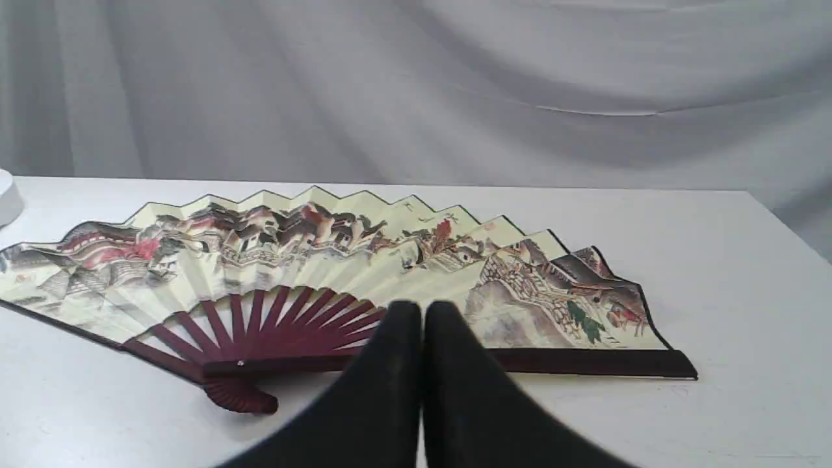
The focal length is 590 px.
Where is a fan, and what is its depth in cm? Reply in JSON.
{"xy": [311, 259], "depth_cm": 52.6}
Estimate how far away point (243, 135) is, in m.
1.518
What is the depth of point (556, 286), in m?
0.478
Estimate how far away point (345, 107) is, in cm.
151.0
